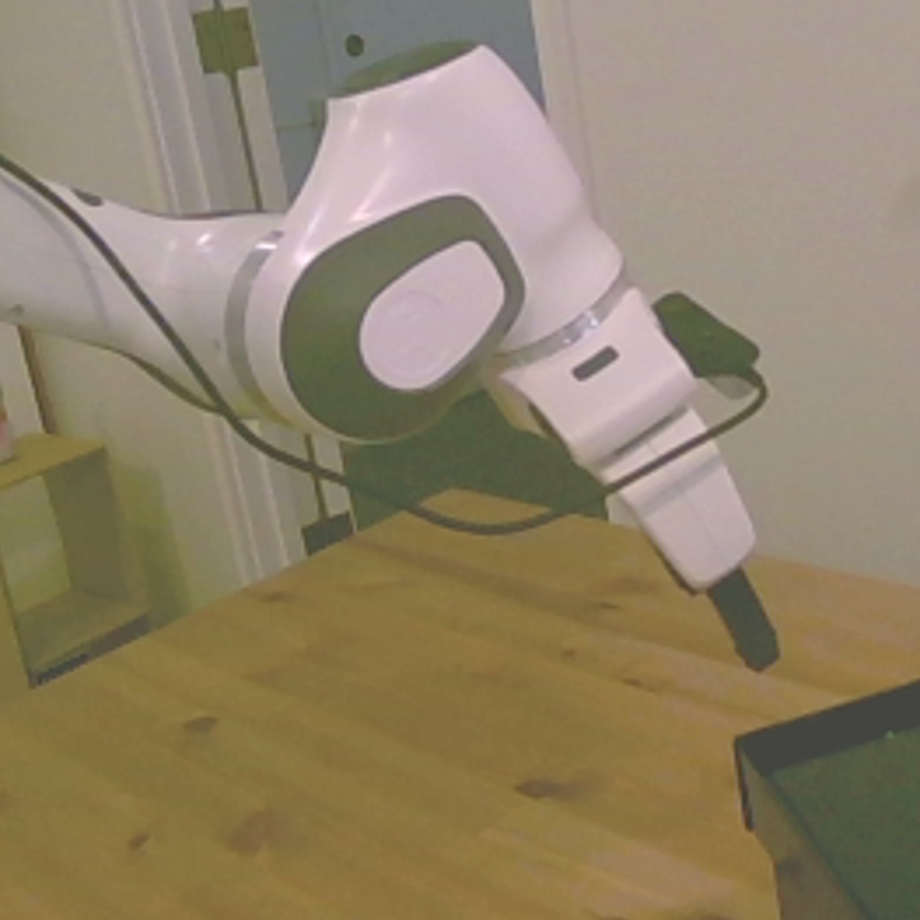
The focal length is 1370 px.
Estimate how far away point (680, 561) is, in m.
0.602
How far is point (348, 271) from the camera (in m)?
0.531
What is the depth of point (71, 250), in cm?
57.3
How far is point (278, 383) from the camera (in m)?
0.538
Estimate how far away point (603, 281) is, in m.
0.619
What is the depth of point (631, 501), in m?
0.591
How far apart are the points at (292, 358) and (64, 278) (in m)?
0.120
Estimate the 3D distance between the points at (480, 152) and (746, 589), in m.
0.253
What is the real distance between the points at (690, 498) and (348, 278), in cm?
17.6
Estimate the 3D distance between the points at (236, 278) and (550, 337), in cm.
13.6
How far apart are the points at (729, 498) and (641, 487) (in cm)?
4.0
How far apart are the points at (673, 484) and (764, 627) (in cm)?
13.5
